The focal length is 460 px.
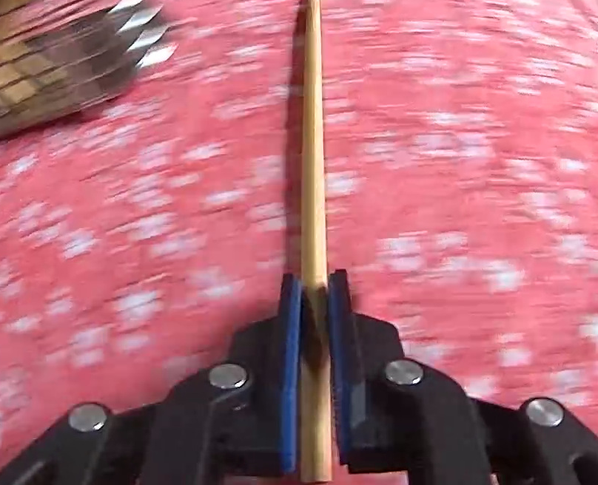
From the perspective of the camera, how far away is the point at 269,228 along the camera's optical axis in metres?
0.15

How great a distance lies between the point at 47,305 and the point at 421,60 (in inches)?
7.13

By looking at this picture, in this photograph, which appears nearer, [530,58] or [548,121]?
[548,121]

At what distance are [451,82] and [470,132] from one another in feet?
0.10

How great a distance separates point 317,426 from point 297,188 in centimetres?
8.0

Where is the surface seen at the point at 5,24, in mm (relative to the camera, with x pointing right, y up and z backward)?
(-135, 93, -157)

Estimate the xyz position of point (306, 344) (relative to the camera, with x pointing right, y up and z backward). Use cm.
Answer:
(0.2, -2.8, -12.0)

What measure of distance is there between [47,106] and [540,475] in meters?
0.22

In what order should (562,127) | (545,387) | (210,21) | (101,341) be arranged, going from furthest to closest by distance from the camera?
(210,21) > (562,127) > (101,341) > (545,387)

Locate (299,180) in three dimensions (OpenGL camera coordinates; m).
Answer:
(0.000, 0.022, -0.156)

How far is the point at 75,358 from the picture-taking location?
12.8 cm

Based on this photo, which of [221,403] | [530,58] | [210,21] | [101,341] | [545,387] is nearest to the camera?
[221,403]

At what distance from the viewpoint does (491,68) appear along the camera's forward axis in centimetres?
18.0

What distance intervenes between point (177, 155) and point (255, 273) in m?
0.06

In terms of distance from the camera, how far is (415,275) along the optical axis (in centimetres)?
13.3

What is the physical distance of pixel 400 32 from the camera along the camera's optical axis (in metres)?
0.20

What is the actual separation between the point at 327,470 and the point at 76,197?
13.2 cm

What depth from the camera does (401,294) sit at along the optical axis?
0.427 ft

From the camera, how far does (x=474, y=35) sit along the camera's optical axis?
194 mm

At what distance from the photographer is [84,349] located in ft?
0.42

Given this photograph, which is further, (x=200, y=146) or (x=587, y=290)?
(x=200, y=146)

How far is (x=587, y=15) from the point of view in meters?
0.20

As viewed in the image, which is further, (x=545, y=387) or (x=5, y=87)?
(x=5, y=87)
